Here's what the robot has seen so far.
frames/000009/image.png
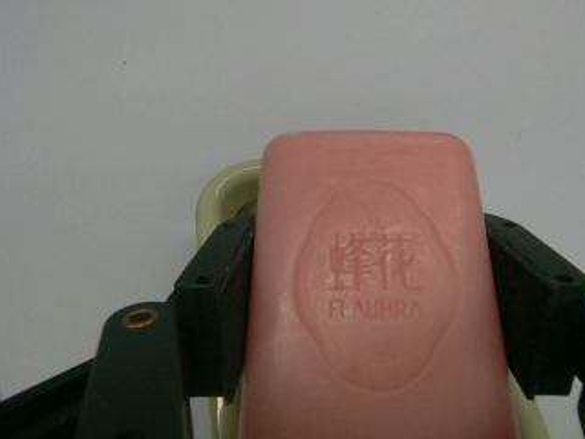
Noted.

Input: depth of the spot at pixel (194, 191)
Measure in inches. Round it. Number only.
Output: 7
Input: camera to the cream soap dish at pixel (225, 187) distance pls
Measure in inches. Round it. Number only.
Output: 6
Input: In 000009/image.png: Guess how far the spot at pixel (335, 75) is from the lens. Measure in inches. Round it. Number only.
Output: 8
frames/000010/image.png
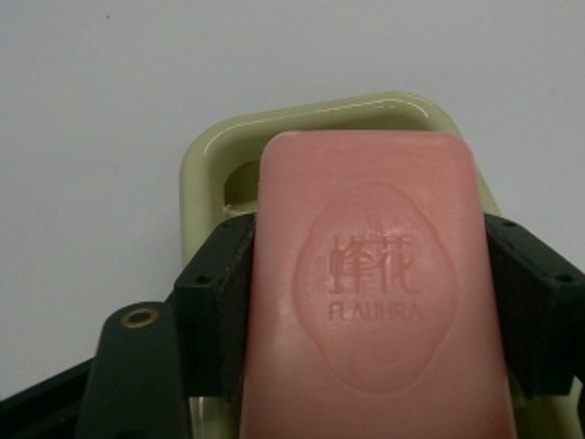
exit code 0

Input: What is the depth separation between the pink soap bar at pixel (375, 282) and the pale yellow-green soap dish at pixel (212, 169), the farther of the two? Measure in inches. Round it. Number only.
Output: 2
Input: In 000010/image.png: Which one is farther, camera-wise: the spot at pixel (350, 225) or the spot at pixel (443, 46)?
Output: spot at pixel (443, 46)
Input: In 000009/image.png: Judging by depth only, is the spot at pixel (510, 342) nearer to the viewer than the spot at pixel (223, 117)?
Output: yep
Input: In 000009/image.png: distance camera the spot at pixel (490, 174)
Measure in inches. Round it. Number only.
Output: 7
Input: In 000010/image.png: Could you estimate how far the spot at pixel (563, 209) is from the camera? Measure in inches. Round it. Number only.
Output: 5
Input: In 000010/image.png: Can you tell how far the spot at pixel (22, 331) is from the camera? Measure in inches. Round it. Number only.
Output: 5
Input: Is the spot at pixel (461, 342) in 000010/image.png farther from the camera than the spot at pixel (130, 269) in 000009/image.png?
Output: nope
